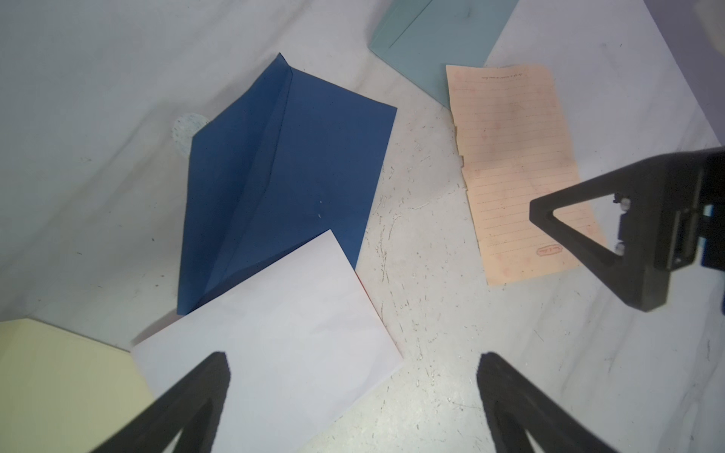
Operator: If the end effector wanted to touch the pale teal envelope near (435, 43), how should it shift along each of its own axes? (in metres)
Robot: 0.086 metres to the right / 0.126 metres up / 0.265 metres forward
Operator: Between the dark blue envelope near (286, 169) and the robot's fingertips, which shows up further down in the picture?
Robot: The robot's fingertips
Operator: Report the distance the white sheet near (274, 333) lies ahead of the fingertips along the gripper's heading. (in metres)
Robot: About 0.084 metres
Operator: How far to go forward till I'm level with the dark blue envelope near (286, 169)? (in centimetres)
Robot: About 16.0 centimetres
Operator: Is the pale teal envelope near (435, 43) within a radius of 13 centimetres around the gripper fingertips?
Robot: No
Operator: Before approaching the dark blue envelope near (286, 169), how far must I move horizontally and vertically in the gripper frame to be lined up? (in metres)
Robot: 0.062 metres to the left / 0.026 metres up
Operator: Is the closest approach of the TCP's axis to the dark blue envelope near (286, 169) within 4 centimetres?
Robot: No
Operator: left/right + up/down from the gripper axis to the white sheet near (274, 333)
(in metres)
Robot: 0.066 metres to the left / 0.079 metres down
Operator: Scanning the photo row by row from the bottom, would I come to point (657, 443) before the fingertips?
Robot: Yes
